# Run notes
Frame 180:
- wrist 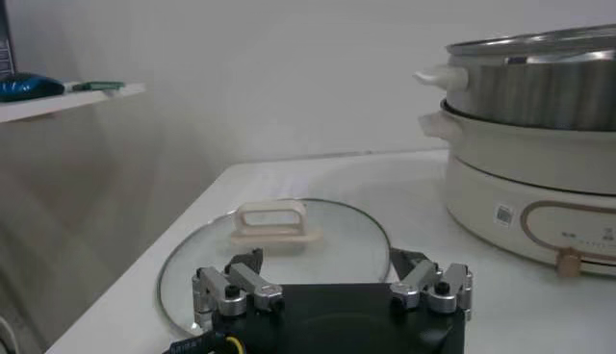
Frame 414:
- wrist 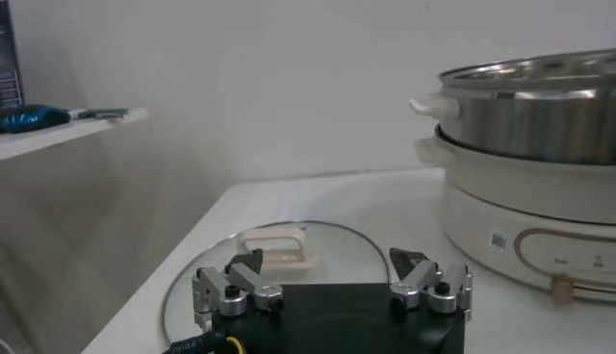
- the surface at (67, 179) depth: 82 centimeters.
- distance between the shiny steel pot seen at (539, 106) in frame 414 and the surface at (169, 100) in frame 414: 70 centimeters.
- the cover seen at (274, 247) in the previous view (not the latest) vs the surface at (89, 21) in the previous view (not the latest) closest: The cover seen at (274, 247) in the previous view (not the latest).
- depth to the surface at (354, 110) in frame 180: 68 centimeters.
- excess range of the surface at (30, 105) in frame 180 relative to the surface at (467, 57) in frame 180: 8 centimeters.
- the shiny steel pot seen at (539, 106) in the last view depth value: 27 centimeters.
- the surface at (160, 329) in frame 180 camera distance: 31 centimeters.
